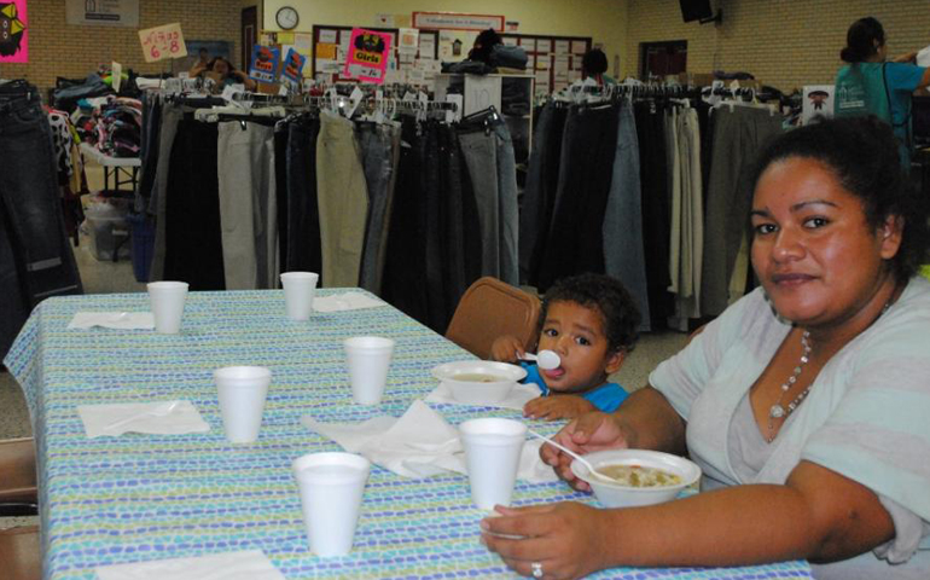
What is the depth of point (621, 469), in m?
1.396
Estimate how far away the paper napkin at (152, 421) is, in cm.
172.5
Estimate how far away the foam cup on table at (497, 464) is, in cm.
133.9
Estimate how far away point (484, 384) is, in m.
1.963
